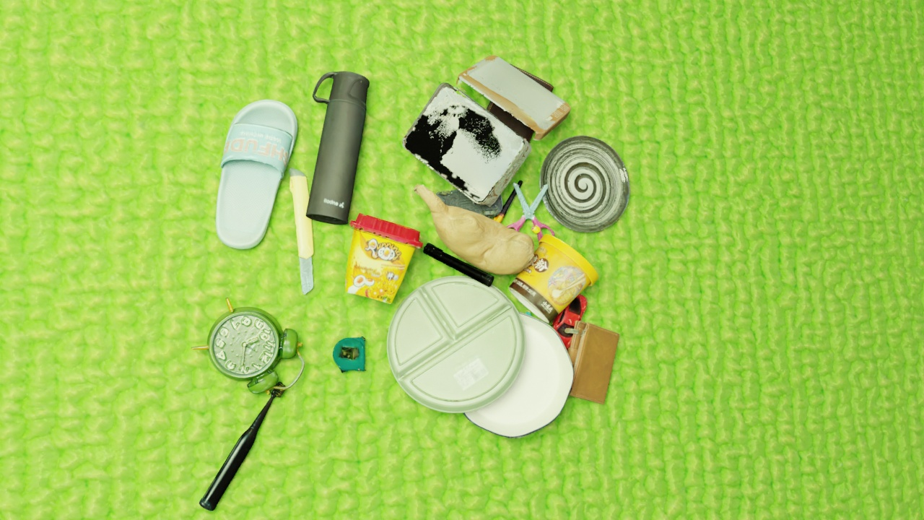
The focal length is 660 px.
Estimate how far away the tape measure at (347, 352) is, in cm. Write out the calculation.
Edge pixels: (349, 337), (349, 371)
True size ≈ 5.5 cm
Size in pixels = 371 - 337 = 34 px
Distance from the camera = focal length × true size / size in pixels = 660 × 5.5 / 34 = 106.8 cm
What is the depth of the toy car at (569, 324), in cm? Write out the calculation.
Edge pixels: (583, 295), (562, 342)
True size ≈ 9.1 cm
Size in pixels = √((583 - 562)² + (342 - 295)²) = 51 px
Distance from the camera = focal length × true size / size in pixels = 660 × 9.1 / 51 = 117.8 cm
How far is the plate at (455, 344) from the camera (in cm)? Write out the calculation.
Edge pixels: (386, 340), (524, 340)
True size ≈ 22.4 cm
Size in pixels = 524 - 386 = 138 px
Distance from the camera = focal length × true size / size in pixels = 660 × 22.4 / 138 = 107.1 cm
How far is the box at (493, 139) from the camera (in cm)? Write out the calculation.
Edge pixels: (525, 71), (439, 176)
True size ≈ 22.5 cm
Size in pixels = √((525 - 439)² + (176 - 71)²) = 136 px
Distance from the camera = focal length × true size / size in pixels = 660 × 22.5 / 136 = 109.2 cm
